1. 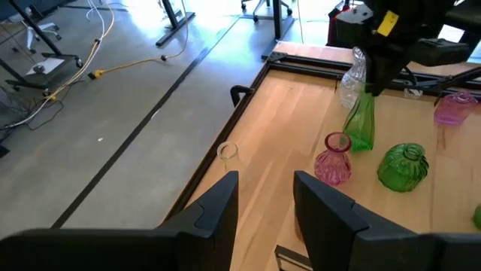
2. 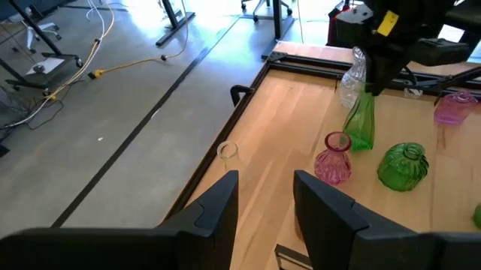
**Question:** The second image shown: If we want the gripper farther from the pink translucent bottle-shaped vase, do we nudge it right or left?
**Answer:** Left

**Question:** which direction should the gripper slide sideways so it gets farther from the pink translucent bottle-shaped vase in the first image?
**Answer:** Left

